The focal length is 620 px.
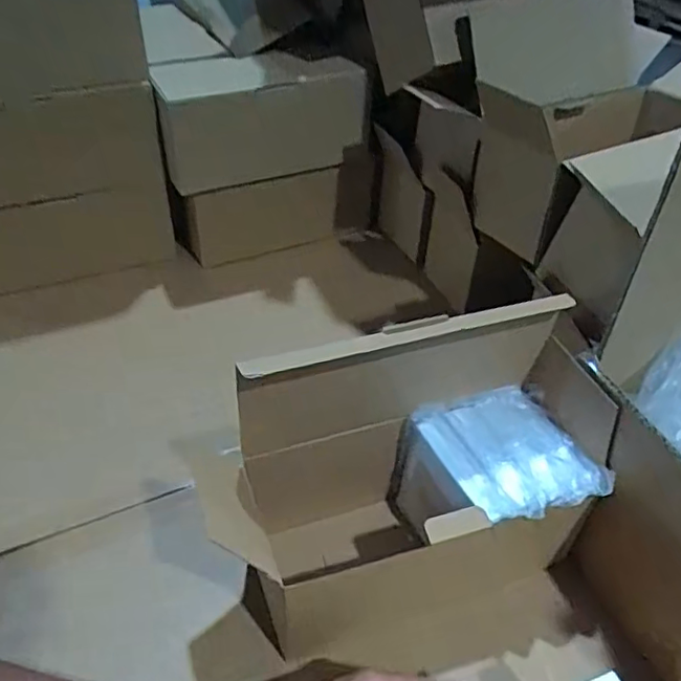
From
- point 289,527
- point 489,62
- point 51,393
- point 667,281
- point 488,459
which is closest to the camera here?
point 667,281

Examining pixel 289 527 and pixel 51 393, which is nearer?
pixel 289 527

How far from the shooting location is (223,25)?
2.352 feet

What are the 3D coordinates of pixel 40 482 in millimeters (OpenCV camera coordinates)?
(-234, 111, 484)

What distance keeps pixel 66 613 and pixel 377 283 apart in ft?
1.43

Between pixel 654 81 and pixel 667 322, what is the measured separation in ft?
1.21

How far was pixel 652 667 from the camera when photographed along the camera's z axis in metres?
0.41

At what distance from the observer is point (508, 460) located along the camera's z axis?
0.40 metres

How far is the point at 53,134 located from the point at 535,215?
0.42 metres

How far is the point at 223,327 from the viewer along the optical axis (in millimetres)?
617

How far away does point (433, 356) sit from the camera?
38.1 cm

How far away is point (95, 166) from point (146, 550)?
13.71 inches

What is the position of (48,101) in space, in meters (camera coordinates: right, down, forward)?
(-0.247, -0.203, 0.527)

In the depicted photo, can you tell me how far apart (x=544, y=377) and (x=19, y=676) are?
0.37 metres

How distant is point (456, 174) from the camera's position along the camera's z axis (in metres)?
0.61

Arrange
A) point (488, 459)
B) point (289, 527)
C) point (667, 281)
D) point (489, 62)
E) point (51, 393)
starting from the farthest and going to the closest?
point (489, 62)
point (51, 393)
point (289, 527)
point (488, 459)
point (667, 281)

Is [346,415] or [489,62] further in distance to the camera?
[489,62]

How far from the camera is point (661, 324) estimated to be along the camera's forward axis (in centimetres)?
38.4

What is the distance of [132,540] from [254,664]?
0.13m

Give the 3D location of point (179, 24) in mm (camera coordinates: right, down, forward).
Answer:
(-195, -383, 754)

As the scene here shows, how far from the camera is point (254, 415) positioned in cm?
36.0

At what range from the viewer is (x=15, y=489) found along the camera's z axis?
18.76 inches

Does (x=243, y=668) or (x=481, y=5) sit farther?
(x=481, y=5)
